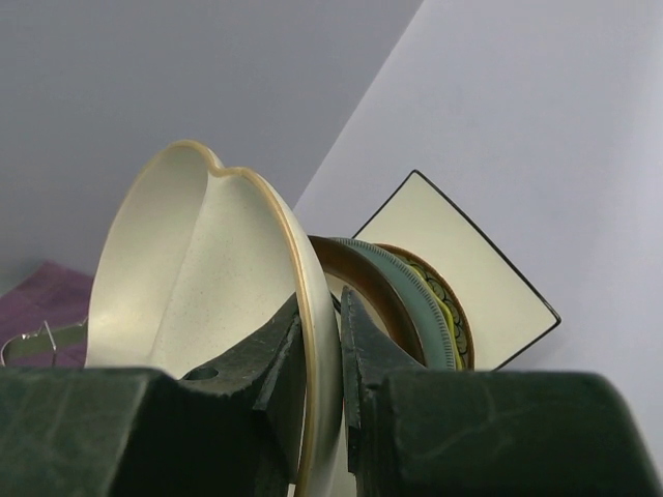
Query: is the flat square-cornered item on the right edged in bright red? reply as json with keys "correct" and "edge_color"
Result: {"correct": false, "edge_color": "black"}
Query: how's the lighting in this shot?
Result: it's fairly dim and soft, with the gripper looking quite dark.
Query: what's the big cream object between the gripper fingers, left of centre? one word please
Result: plate
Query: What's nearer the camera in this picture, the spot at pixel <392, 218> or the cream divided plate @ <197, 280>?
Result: The cream divided plate @ <197, 280>.
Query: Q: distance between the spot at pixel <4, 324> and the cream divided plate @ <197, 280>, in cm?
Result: Around 58.1 centimeters.
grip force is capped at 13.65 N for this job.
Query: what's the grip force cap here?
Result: 13.65 N
